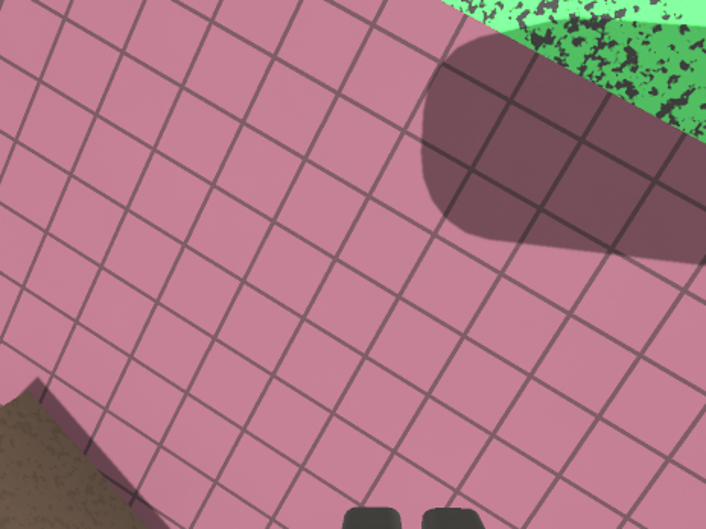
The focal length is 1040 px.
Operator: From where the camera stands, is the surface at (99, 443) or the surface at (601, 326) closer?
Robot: The surface at (601, 326).
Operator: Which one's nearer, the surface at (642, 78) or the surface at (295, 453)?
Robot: The surface at (642, 78).
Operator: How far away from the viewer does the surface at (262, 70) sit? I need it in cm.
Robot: Roughly 24.5 cm.
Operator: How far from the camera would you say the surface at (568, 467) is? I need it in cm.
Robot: Roughly 24.8 cm.
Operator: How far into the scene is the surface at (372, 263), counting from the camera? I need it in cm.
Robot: Roughly 24.9 cm.
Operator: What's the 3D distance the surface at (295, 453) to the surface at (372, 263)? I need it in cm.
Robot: Roughly 5.5 cm.
